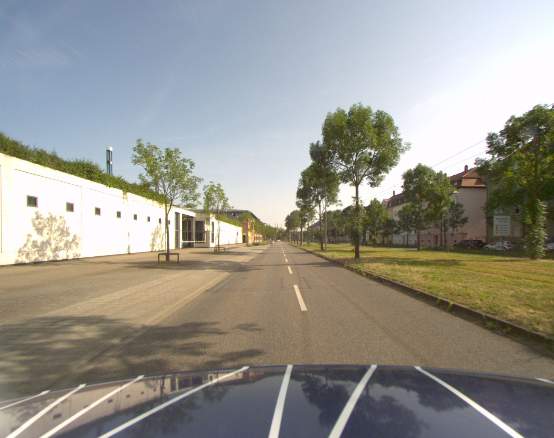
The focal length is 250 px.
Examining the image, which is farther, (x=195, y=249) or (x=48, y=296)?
(x=195, y=249)

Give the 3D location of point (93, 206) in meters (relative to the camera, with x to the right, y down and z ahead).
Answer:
(-13.11, -0.77, 18.80)

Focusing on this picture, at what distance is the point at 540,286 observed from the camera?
7.19 meters

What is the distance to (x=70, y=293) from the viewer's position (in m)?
7.89

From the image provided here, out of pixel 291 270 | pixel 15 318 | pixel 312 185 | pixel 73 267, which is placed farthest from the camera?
pixel 312 185

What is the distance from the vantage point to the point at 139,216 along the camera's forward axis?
24615 millimetres

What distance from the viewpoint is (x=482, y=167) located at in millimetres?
16895

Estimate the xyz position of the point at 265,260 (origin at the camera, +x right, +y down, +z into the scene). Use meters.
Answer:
(-0.79, 3.35, 19.62)

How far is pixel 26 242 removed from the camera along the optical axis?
1385 centimetres

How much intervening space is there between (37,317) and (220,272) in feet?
25.6

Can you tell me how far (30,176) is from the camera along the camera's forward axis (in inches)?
567

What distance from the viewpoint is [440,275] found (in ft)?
30.1

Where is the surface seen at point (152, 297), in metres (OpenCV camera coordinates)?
(-3.64, 2.33, 7.37)

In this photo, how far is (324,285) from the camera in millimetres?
8554

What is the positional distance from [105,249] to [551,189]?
4150 centimetres

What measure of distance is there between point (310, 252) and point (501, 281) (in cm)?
2015

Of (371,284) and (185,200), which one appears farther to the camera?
(185,200)

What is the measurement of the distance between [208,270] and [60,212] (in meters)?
10.4

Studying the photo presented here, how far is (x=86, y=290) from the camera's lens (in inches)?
326

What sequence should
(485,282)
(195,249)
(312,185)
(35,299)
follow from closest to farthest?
(35,299)
(485,282)
(312,185)
(195,249)

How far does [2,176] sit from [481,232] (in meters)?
64.8

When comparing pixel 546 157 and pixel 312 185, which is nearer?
pixel 546 157

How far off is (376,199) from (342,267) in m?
31.3
